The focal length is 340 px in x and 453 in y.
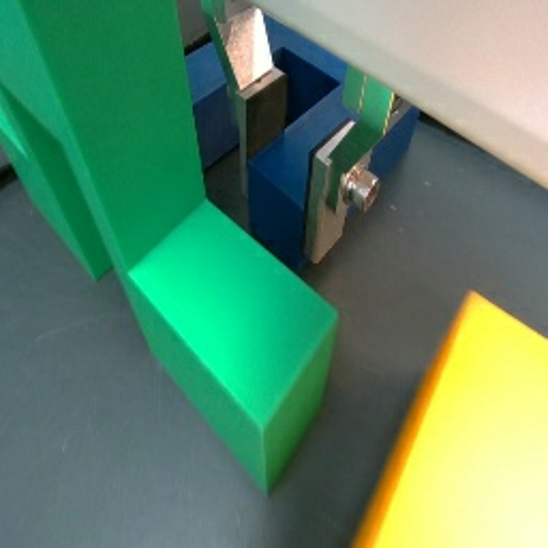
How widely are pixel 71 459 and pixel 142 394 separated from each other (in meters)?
0.027

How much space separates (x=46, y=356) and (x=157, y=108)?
0.315ft

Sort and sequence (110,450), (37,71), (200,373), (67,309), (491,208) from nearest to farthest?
(37,71), (200,373), (110,450), (67,309), (491,208)

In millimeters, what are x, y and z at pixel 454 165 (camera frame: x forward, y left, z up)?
(184, -104, 46)

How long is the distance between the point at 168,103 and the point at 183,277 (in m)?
0.033

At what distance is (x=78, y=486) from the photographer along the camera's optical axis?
0.108 metres

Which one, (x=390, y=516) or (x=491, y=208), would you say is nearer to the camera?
(x=390, y=516)

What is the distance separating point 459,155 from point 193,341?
0.178m

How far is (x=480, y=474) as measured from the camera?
0.074 m

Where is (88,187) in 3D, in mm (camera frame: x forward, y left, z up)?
(77, 41, 16)

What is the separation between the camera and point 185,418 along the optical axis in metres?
0.118

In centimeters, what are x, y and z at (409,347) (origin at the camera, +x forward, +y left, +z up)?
(13.1, -5.6, -2.1)

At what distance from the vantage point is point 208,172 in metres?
0.183

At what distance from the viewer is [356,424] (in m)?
0.117

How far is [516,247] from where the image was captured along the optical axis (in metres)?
0.155

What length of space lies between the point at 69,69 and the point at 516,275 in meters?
0.173

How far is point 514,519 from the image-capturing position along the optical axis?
0.069 metres

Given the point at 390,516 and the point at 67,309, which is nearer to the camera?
the point at 390,516

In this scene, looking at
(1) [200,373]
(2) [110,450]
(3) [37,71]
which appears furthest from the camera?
(2) [110,450]

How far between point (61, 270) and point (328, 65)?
164mm

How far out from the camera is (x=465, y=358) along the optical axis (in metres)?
0.087

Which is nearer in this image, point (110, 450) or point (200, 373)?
point (200, 373)

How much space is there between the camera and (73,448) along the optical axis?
0.373 ft
